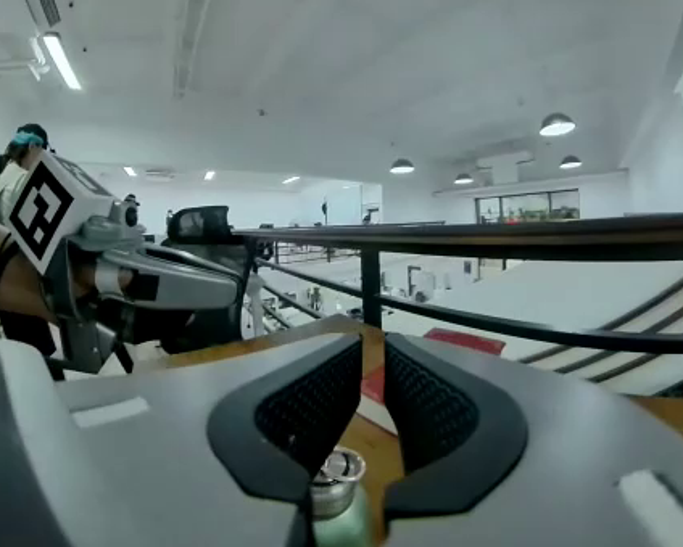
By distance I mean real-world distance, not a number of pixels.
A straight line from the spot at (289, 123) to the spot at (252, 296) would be 379 cm long.
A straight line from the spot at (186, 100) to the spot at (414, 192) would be 537 cm long.
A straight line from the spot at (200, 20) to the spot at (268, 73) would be 130 cm long.
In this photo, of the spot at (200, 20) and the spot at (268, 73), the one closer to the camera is the spot at (200, 20).
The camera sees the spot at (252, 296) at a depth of 139 cm.
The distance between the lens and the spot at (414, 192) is 583 cm.
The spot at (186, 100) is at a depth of 302 cm.
